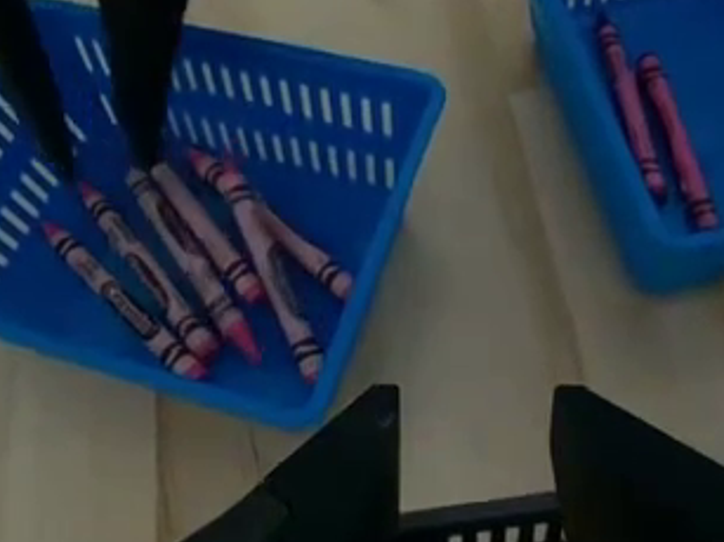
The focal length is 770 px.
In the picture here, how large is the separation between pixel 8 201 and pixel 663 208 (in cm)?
22.7

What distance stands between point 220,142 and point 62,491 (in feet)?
0.424

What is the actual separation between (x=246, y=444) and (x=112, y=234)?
0.091m

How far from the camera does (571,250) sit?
26.0cm

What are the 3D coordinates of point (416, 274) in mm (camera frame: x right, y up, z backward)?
(19, -1, -263)

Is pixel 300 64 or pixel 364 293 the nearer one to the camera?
pixel 364 293

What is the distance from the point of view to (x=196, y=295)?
0.267m

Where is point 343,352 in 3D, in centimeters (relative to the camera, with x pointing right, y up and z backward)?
(-0.4, -2.0, -19.1)

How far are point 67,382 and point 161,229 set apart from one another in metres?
0.060

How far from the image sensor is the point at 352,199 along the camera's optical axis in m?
0.276

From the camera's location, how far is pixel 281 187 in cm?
28.3

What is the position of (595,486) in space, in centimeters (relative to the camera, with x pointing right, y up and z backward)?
(2.7, -2.5, -8.5)

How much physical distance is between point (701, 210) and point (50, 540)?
233 millimetres

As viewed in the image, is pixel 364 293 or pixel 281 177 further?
pixel 281 177

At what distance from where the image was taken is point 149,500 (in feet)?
0.777

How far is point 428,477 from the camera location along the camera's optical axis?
0.229 m

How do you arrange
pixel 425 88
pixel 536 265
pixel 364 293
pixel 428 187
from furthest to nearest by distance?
pixel 428 187 → pixel 536 265 → pixel 425 88 → pixel 364 293

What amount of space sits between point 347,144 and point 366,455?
19.1 cm

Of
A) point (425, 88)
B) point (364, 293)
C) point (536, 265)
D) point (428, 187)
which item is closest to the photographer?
point (364, 293)

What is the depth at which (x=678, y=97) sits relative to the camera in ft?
0.924

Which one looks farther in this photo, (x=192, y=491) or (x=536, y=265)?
(x=536, y=265)

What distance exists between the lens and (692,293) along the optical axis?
0.247 m

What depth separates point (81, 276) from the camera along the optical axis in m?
0.270
